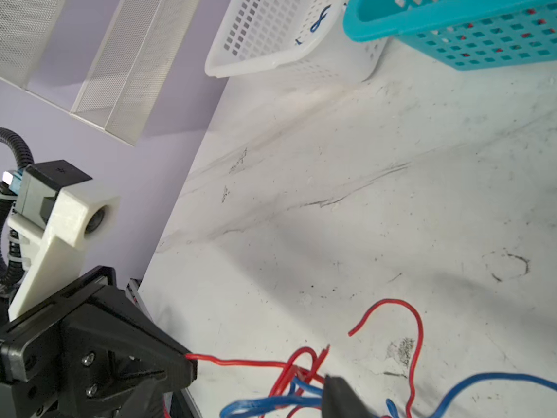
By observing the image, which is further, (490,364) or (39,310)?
(490,364)

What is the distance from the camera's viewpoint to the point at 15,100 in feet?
1.616

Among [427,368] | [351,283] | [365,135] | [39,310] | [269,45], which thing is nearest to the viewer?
[39,310]

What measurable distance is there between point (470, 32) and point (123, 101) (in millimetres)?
417

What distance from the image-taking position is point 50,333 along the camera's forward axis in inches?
6.74

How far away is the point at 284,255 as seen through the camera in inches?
14.65

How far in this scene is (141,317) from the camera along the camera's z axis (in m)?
0.206

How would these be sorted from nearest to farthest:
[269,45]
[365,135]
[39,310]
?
1. [39,310]
2. [365,135]
3. [269,45]

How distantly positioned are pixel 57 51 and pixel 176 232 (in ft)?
1.154

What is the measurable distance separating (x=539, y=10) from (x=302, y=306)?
0.261 metres

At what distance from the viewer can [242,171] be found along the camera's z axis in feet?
1.637

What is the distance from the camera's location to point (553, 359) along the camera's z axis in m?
0.200

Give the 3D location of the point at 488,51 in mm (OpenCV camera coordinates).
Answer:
(145, -104, 251)

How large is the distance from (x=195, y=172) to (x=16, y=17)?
0.340 meters

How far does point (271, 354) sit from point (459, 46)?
11.61 inches

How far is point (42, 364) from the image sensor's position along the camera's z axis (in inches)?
6.57

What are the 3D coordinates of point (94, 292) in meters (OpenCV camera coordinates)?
(-0.124, 0.053, 0.207)

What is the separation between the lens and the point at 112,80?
54.9cm

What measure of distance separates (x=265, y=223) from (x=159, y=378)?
243 mm

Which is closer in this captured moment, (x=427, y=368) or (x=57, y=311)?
(x=57, y=311)

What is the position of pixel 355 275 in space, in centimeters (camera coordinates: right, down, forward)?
(6.6, 5.5, 30.3)

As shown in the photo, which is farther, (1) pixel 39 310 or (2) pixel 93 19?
(2) pixel 93 19

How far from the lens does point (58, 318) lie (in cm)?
17.7
